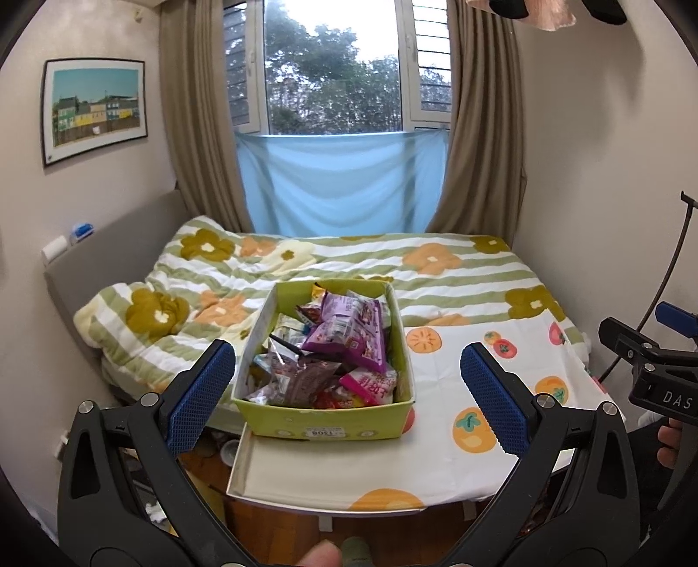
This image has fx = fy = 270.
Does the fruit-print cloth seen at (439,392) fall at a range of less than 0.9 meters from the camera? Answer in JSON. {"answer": true}
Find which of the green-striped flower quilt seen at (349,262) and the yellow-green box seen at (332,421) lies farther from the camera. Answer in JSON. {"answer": "green-striped flower quilt"}
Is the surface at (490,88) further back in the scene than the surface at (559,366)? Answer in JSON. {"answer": true}
